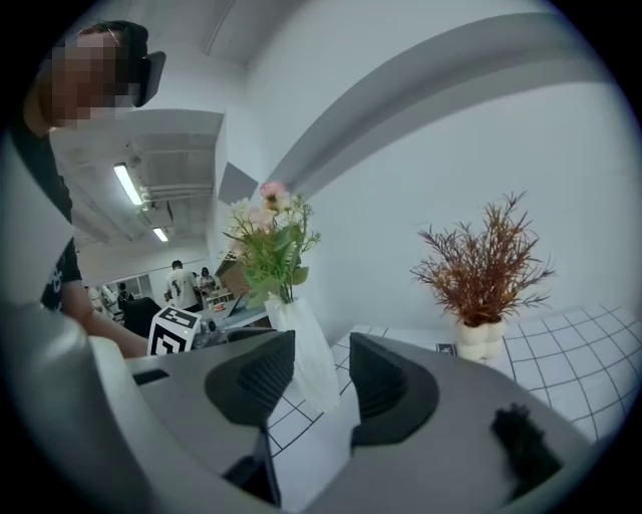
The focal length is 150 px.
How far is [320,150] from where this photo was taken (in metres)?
0.59

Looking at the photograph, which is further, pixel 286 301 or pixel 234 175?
pixel 234 175

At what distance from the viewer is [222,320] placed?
1.00 meters

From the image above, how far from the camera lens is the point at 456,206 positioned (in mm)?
333

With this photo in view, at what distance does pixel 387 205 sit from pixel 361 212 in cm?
10.7

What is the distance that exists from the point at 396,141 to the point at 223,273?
13.323 feet

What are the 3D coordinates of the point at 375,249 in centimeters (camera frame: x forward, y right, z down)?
(55.0, 19.7, -3.1)

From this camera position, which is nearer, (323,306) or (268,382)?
(268,382)

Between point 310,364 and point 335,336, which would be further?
point 335,336

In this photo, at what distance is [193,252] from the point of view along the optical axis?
3979 millimetres

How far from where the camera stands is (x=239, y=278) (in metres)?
2.27

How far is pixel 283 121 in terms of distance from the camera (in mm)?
540

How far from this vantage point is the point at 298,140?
500 mm

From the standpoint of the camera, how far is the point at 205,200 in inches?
112.60

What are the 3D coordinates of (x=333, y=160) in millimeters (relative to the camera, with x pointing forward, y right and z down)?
(595, 45, -425)

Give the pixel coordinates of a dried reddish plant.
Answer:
(485, 266)

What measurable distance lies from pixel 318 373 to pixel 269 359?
0.16 meters

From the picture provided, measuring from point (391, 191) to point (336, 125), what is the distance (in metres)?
0.33
